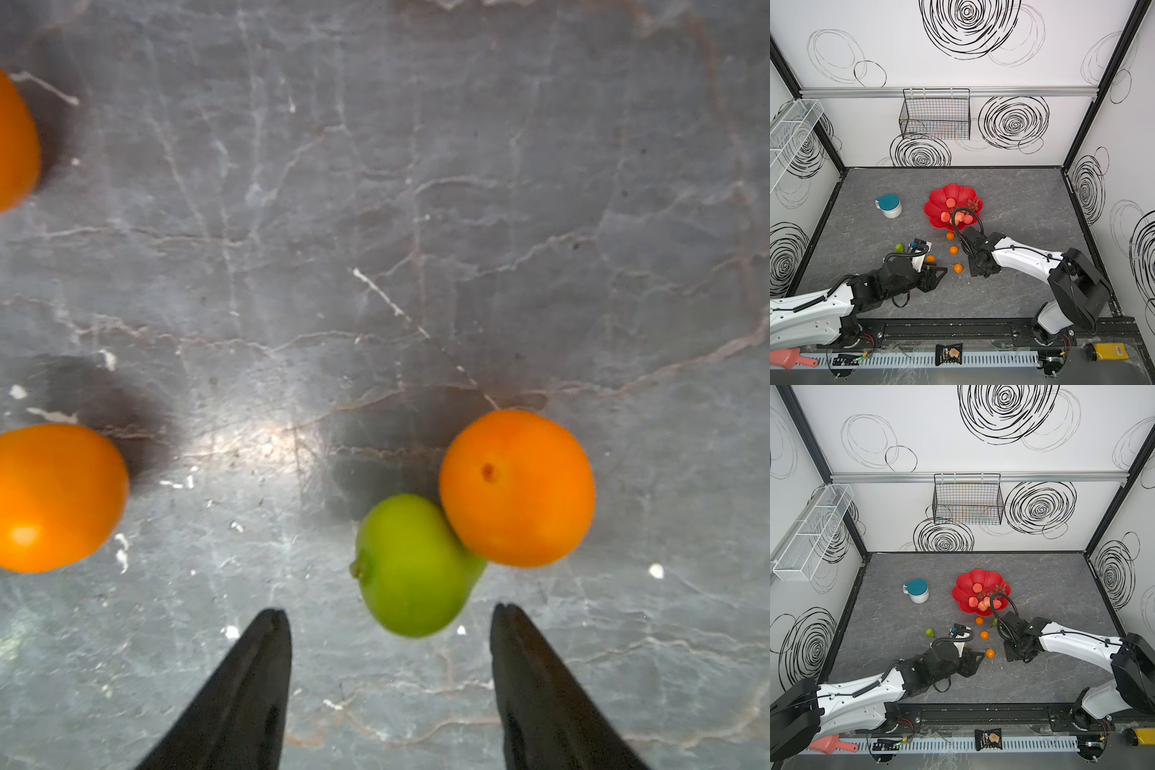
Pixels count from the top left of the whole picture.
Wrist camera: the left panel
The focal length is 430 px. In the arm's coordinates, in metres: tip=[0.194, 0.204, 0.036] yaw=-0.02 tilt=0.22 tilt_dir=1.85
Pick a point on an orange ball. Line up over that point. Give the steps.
Orange ball: at (519, 489)
Where the gripper would land: (384, 620)
Gap right in the image: about 0.026 m
Gap up in the image: about 0.033 m
Image right, in the arm's axes = (cos(yaw), sin(yaw)) = (cos(-0.02), sin(-0.02)) = (1.000, -0.020)
Image up, in the arm's axes = (-sin(yaw), cos(yaw)) = (0.020, 1.000)
Move = gap right * image right + gap up * image up = 0.026 * (1.000, -0.020) + 0.033 * (0.020, 1.000) = (0.027, 0.032) m
New position = tip + move = (0.194, 0.204) + (0.027, 0.032) = (0.221, 0.236) m
Distance to move = sqrt(0.027^2 + 0.032^2) = 0.042 m
Lined up before moving (within 0.02 m)? 0.042 >= 0.02, so no
